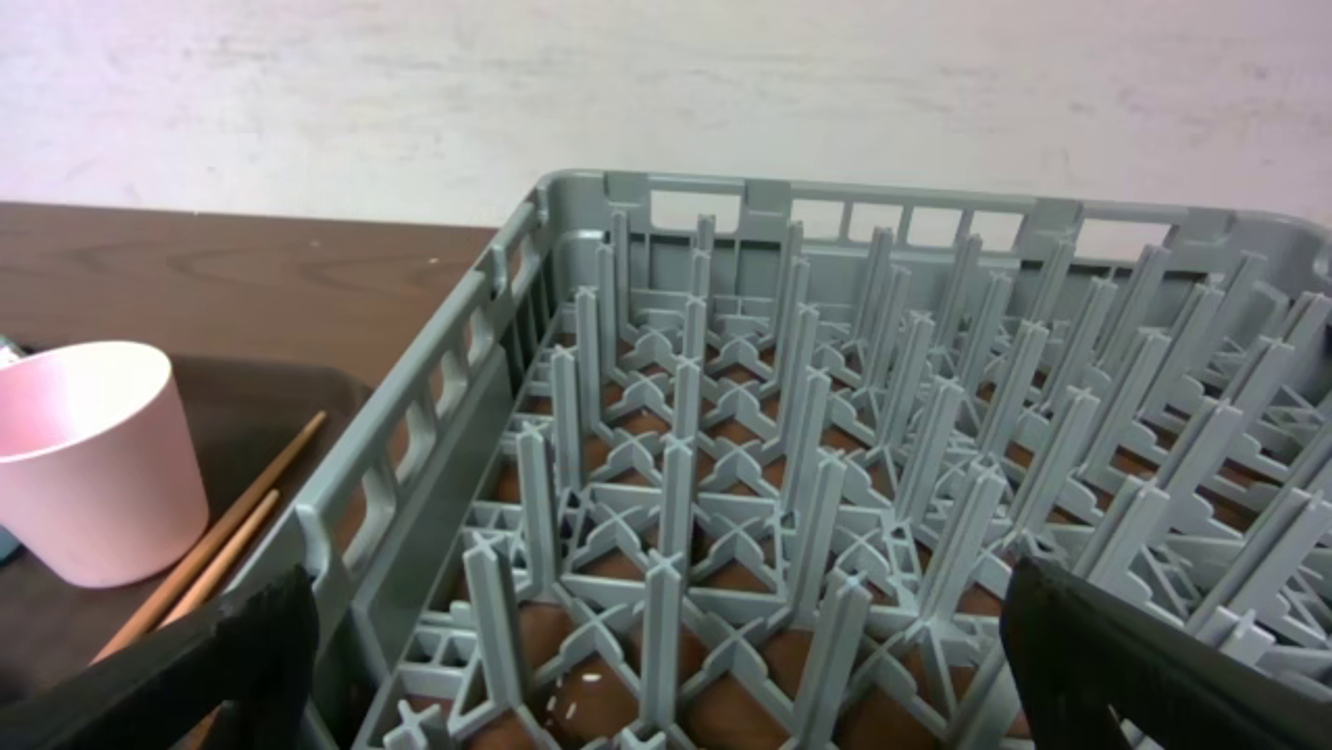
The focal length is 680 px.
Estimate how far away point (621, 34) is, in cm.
52.3
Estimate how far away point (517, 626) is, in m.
0.226
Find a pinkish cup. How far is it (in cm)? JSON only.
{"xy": [105, 507], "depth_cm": 25.7}
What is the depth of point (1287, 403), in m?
0.387
